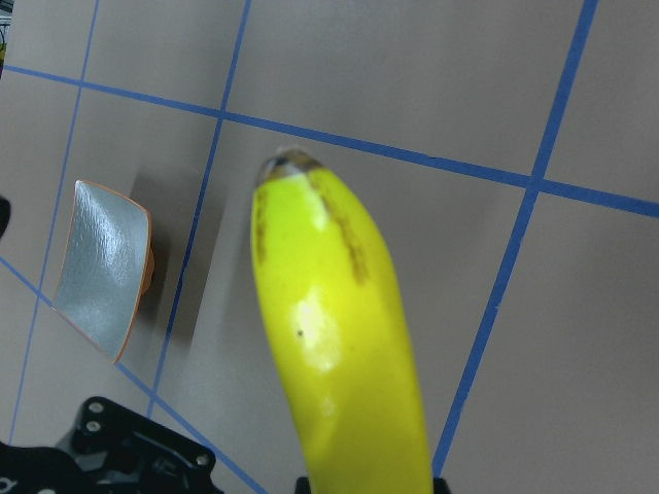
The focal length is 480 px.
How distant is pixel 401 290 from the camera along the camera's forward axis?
0.448 meters

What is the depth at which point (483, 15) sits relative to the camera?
0.413 meters

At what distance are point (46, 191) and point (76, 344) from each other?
1.023 feet

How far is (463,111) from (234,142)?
0.977 ft

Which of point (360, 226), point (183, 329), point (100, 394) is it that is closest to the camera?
point (360, 226)

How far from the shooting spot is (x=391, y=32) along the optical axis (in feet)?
1.536

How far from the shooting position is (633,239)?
33.9cm

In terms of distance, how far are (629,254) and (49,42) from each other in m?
1.063

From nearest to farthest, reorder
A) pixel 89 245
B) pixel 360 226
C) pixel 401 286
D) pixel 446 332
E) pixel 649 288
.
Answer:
pixel 360 226, pixel 649 288, pixel 446 332, pixel 401 286, pixel 89 245

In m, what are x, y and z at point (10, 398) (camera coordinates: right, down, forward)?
(-0.649, 0.313, 0.962)

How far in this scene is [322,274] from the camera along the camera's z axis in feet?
0.406

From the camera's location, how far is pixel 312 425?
0.124 metres

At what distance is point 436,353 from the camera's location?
16.65 inches

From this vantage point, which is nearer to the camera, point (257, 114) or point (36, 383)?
point (257, 114)

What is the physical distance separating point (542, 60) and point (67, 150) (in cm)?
81.5

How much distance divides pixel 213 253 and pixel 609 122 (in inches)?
17.80

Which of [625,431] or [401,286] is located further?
[401,286]

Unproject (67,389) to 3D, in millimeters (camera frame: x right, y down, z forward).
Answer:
(-456, 251, 823)

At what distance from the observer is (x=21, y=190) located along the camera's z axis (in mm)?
987

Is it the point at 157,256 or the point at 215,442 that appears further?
the point at 157,256

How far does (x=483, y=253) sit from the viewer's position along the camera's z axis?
0.403 meters

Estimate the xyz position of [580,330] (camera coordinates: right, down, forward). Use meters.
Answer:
(0.188, 0.064, 0.356)

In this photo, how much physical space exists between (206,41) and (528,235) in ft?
1.628
